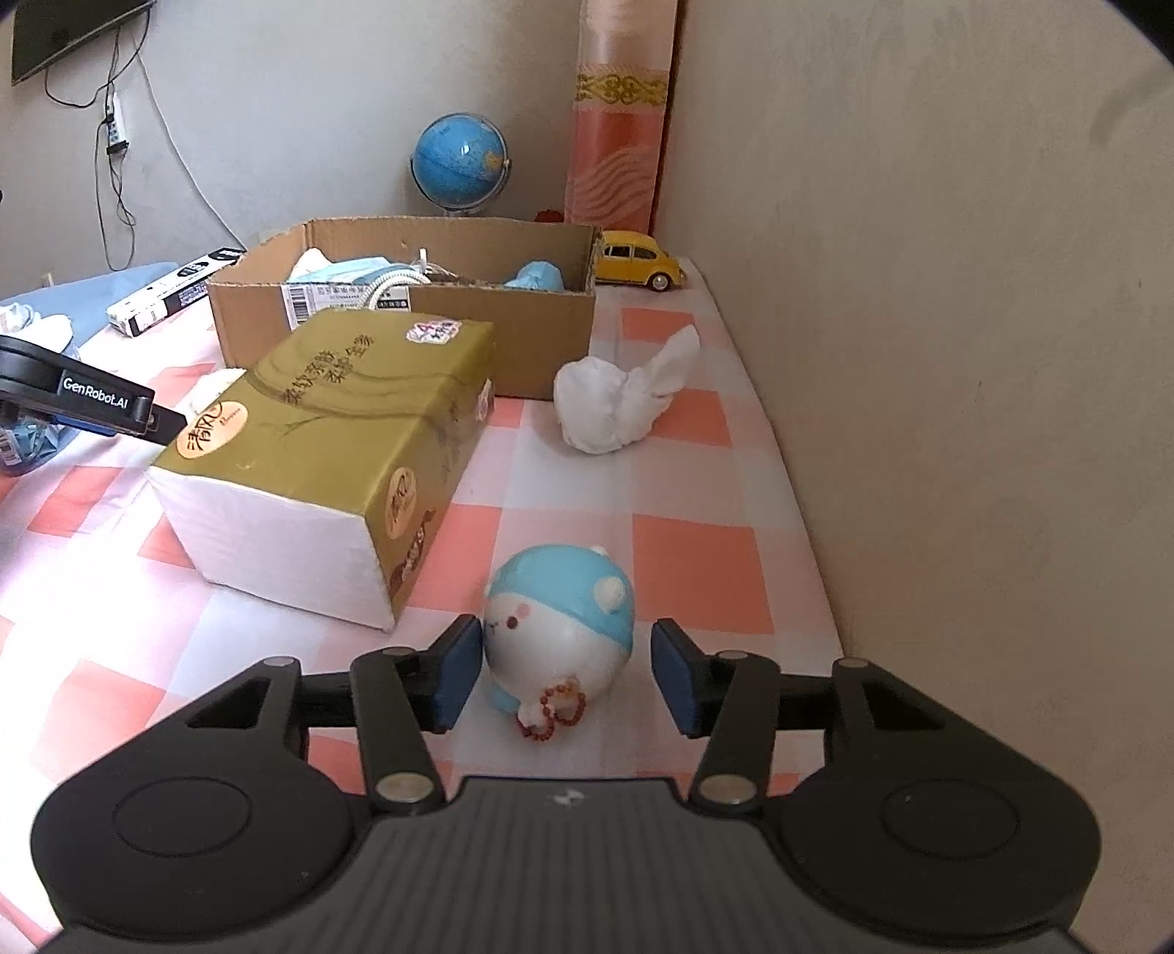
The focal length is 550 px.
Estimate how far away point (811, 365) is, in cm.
25.6
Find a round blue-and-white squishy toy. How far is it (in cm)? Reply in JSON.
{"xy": [560, 610], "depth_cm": 12.4}
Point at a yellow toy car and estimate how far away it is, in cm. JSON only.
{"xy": [633, 260], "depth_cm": 42.8}
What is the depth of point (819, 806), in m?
0.050
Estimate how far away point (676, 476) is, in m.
0.258
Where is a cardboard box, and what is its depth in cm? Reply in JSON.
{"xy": [540, 329], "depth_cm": 26.5}
